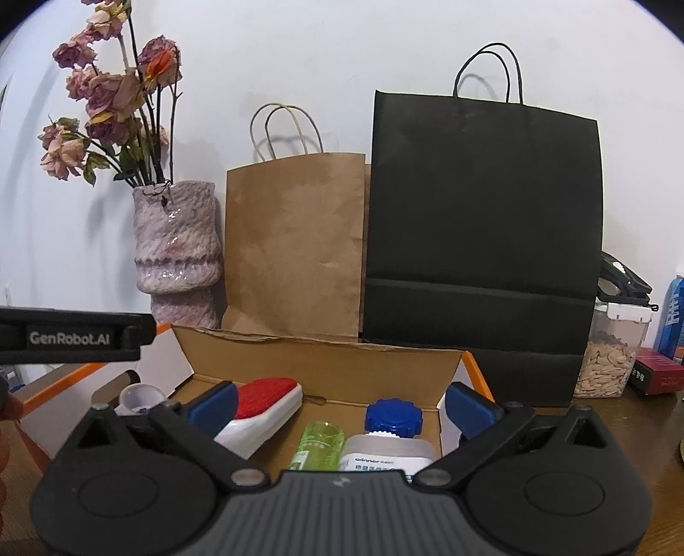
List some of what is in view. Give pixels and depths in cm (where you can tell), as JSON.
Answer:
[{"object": "blue can", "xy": [673, 316]}, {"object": "red-and-white brush", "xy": [265, 406], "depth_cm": 22.5}, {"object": "green bottle", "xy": [318, 442], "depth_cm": 21.5}, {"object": "blue cap", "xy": [393, 421], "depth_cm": 26.8}, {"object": "white tape roll", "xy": [141, 395]}, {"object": "orange-rimmed cardboard box", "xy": [471, 366], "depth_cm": 25.4}]

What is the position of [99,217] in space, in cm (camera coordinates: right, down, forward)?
(-54.7, -20.5, 53.6)

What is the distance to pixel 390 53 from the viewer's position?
0.337 metres

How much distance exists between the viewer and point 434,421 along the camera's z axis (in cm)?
28.9

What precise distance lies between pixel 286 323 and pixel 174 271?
166 millimetres

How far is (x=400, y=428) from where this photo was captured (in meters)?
0.263

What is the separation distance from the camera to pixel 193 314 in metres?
0.417

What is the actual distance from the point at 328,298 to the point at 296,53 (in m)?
0.379

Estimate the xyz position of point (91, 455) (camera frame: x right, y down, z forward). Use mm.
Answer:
(-57, 33, 49)

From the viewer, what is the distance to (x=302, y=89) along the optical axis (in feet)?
1.246

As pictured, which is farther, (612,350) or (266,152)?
(266,152)

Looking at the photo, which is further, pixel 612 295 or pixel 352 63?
pixel 352 63

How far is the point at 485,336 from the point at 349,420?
0.530 feet

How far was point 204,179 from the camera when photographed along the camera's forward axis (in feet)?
1.481

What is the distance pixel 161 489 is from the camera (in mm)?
46

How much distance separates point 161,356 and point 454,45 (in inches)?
21.80

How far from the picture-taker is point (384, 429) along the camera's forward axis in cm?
26.5

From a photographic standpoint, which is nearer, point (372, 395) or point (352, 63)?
point (372, 395)
